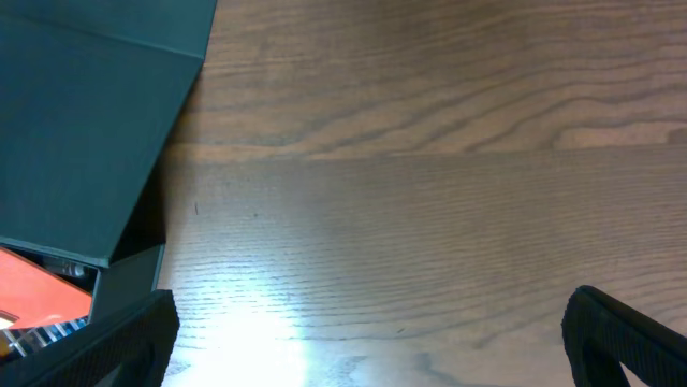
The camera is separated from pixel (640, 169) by 12.1 in.
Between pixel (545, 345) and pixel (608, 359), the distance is 11.6 in.
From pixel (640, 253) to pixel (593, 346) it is 12.7 in.
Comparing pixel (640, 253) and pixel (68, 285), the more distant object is pixel (640, 253).
